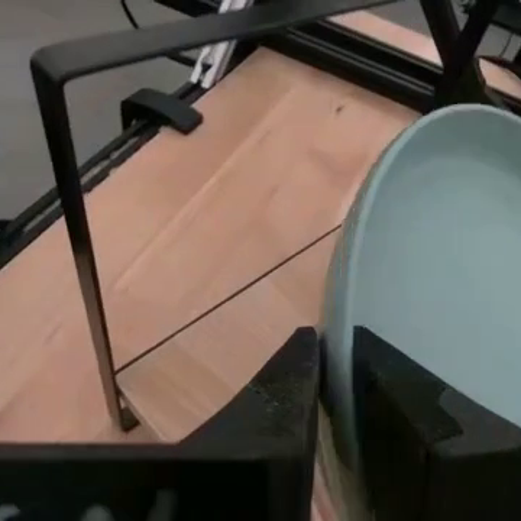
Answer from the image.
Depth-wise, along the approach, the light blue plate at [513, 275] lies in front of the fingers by 6.1 cm.
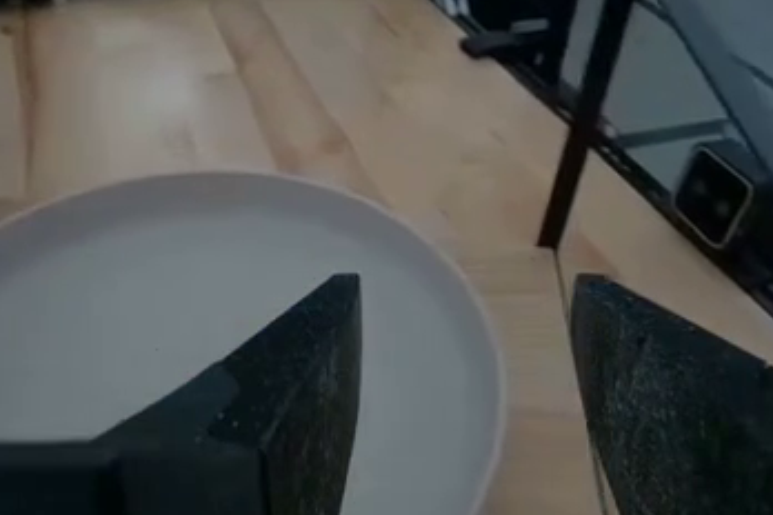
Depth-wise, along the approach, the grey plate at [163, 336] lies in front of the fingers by 13.0 cm.
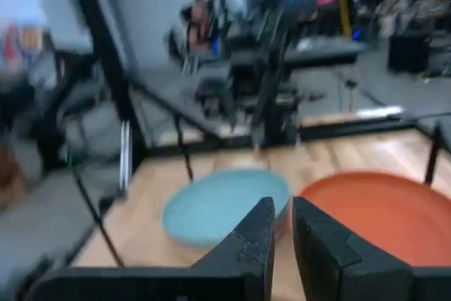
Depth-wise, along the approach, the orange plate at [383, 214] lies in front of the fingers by 22.4 cm.
